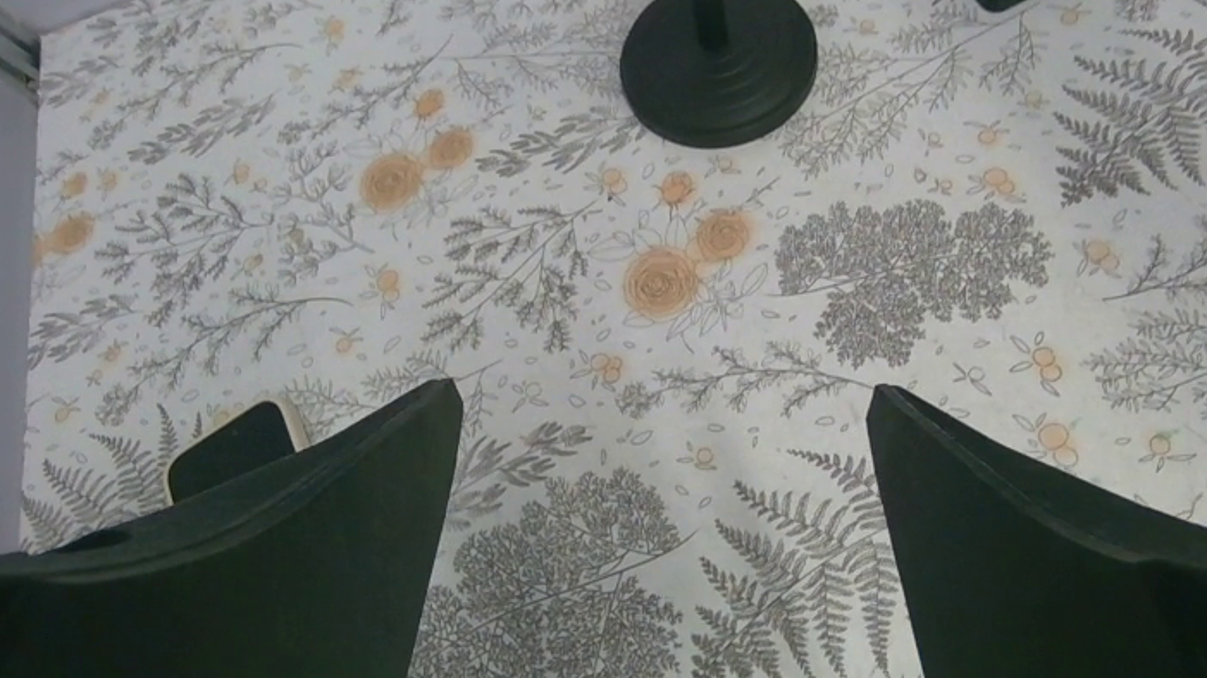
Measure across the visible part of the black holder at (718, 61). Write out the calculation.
Real size ≈ 10.0 cm
Edges: (652, 4), (817, 45)
Size in pixels = √((817 - 652)² + (45 - 4)²) = 170 px
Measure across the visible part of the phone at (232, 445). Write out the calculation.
Real size ≈ 7.6 cm
Edges: (165, 473), (300, 417)
Size in pixels = √((300 - 165)² + (473 - 417)²) = 146 px
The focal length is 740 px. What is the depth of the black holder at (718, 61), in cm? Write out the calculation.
Distance from the camera = focal length · real size / size in pixels = 740 · 10.0 / 170 = 43.5 cm
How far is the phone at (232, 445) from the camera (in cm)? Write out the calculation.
Distance from the camera = focal length · real size / size in pixels = 740 · 7.6 / 146 = 38.5 cm
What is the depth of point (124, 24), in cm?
53.3
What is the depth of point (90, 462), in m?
0.408
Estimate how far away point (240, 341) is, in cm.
41.9
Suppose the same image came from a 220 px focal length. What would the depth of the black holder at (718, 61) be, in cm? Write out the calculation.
Distance from the camera = focal length · real size / size in pixels = 220 · 10.0 / 170 = 12.9 cm
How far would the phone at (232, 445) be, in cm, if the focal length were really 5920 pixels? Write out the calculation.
Distance from the camera = focal length · real size / size in pixels = 5920 · 7.6 / 146 = 308.2 cm
